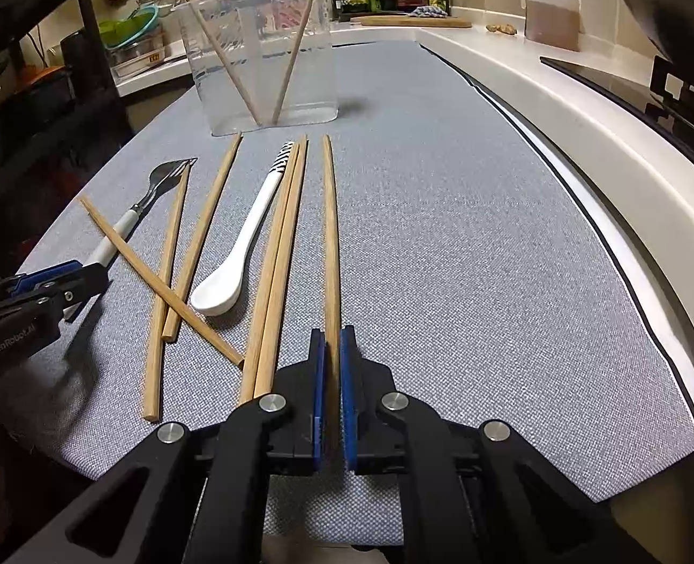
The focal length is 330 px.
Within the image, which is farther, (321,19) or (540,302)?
(321,19)

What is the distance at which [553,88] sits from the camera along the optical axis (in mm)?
203

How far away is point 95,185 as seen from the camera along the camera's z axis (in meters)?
0.274

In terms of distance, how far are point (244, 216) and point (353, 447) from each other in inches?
6.48

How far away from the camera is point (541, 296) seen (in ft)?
0.448

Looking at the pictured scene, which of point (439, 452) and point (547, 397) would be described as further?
point (547, 397)

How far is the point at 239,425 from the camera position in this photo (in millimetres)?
71

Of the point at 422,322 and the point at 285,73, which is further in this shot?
the point at 285,73

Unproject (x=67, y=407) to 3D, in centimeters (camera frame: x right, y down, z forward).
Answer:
(-13.7, 6.7, 11.0)

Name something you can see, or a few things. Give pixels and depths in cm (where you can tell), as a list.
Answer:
- jug (552,10)
- dark metal rack (31,2)
- white spoon (244,241): 17.2 cm

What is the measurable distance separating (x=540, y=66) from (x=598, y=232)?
27.2 cm

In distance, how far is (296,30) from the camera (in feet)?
0.756

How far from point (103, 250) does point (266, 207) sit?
121mm

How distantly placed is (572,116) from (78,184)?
0.995 metres

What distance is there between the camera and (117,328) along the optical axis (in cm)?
14.4

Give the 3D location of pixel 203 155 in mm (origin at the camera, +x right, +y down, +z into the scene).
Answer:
(-135, -118, 272)

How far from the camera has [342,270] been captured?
16.0 cm

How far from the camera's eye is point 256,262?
168mm
